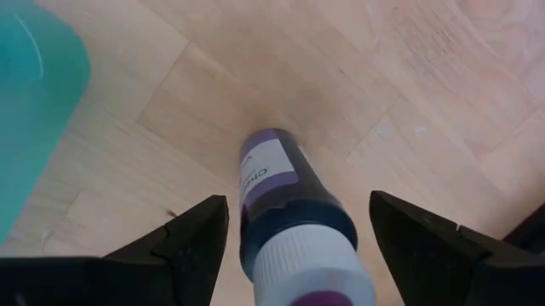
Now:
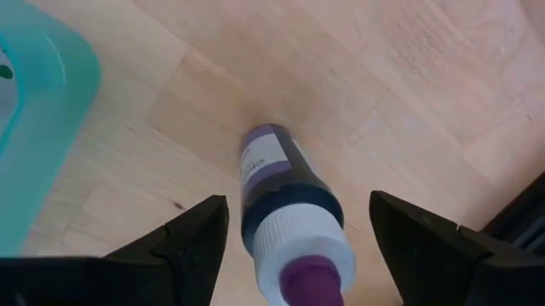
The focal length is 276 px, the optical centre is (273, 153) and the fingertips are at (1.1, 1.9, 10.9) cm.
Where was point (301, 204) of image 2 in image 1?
[310, 225]
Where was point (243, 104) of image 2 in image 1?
[245, 105]
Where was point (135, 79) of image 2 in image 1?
[129, 76]
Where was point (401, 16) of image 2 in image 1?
[417, 15]
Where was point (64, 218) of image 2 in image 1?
[47, 224]
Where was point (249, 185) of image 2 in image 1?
[250, 198]
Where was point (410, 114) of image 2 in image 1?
[422, 121]
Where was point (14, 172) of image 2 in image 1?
out of view
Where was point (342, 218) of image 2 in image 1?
[356, 238]
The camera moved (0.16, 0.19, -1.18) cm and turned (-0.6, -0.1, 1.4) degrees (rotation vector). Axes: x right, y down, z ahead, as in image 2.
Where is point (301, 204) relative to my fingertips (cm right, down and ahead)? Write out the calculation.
In image 1: (310, 225)
Lens distortion: small
With the camera's turn undone = (310, 225) rotated by (0.6, 0.1, -1.4) degrees = (312, 221)
Shift in y = 221 - 204 = 17 px
Pixels from centre = 221 - 153 = 68 px
Depth = (focal length · move down - pixels from centre · move ahead) / shift = (276 · 0.19 - 68 · (-1.18)) / 17 = (52.44 - (-80.24)) / 17 = 132.68 / 17 = 7.8 cm
Right of the camera = (x - centre x) · depth / focal length = (301 - 273) · 7.8 / 276 = 0.8 cm
Down from the camera = (y - centre y) · depth / focal length = (204 - 153) · 7.8 / 276 = 1.4 cm
Offset = (right, down, depth) - fingertips = (0.8, 1.4, 7.8) - (1.1, 1.9, 10.9) = (-0.3, -0.5, -3.1) cm
Between the fingers? maybe
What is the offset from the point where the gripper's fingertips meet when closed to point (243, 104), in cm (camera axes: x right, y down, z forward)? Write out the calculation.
In image 1: (245, 105)
Lens distortion: small
With the camera's turn undone = (245, 105) rotated by (0.6, 0.1, -1.4) degrees = (244, 103)
Shift in x = 244 - 243 = 1 px, too small to triangulate
Estimated depth ≈ 14.9 cm
Right of the camera = (x - centre x) · depth / focal length = (243 - 273) · 14.9 / 276 = -1.6 cm
Down from the camera = (y - centre y) · depth / focal length = (104 - 153) · 14.9 / 276 = -2.6 cm
Offset = (right, down, depth) - fingertips = (-1.6, -2.6, 14.9) - (1.1, 1.9, 10.9) = (-2.7, -4.5, 4.0) cm
Between the fingers? no
